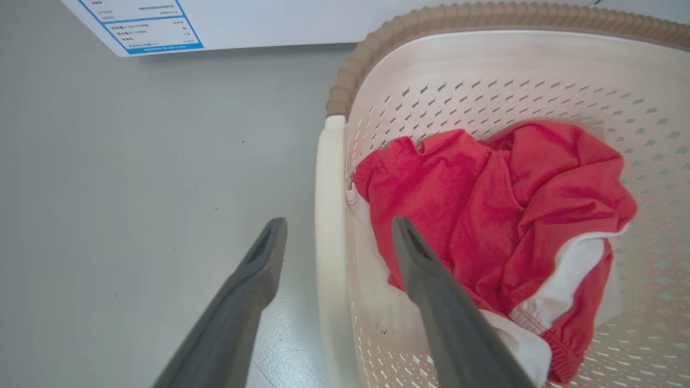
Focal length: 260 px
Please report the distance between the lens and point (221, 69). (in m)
0.283 m
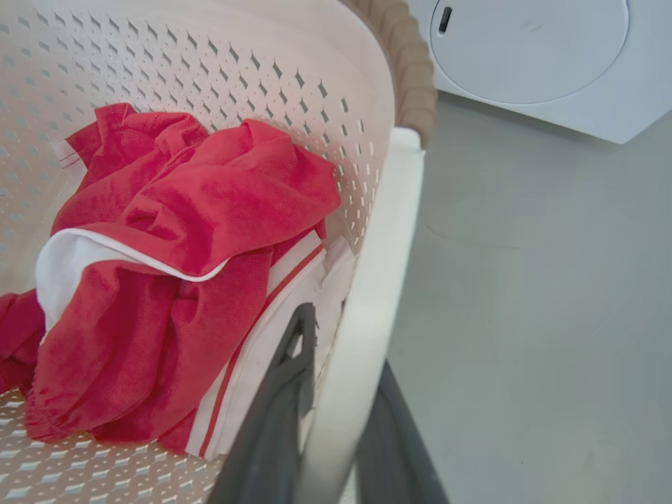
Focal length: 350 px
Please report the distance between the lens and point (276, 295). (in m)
0.172 m
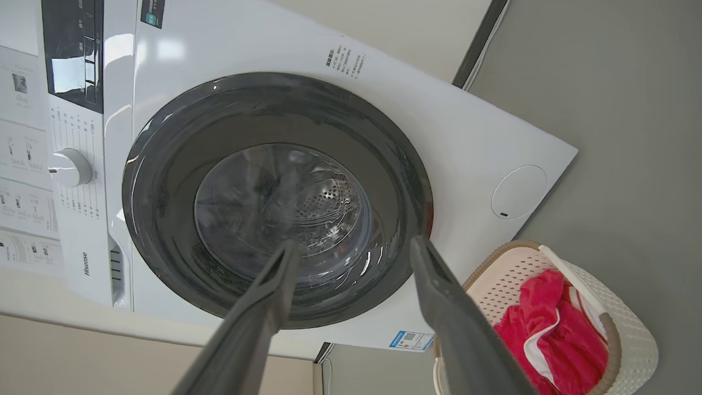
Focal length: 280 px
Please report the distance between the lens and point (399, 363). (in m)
0.894 m
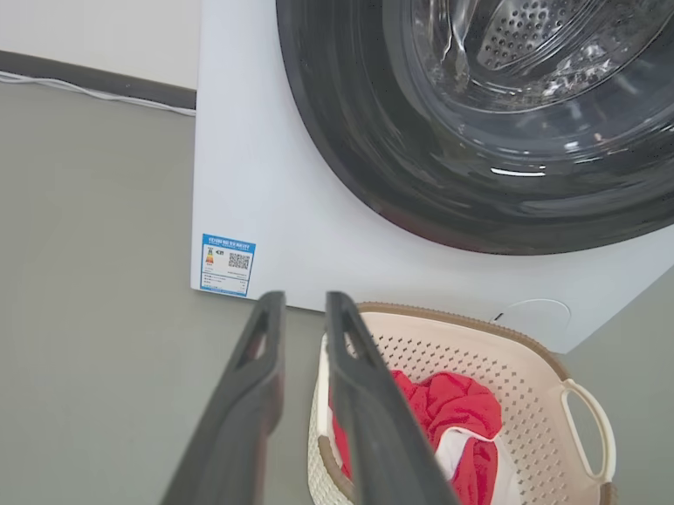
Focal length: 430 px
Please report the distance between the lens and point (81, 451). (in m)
0.469 m
